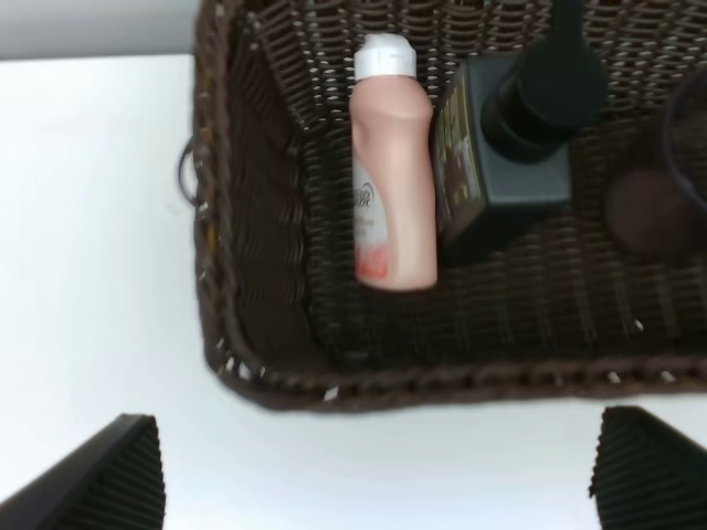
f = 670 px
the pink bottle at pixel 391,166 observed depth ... 11 inches
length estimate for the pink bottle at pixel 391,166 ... 4 inches
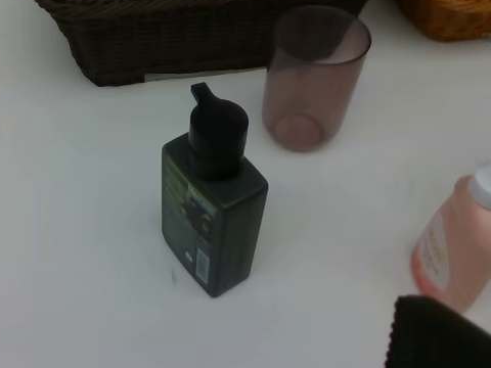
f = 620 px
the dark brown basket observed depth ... 20 inches
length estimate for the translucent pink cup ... 4 inches
